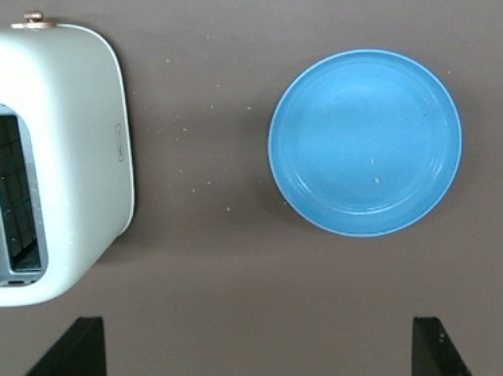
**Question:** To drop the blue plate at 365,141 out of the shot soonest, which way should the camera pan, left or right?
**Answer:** left

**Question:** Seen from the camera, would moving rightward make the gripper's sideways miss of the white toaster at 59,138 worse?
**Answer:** yes

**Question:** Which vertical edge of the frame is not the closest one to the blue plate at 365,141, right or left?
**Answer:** left

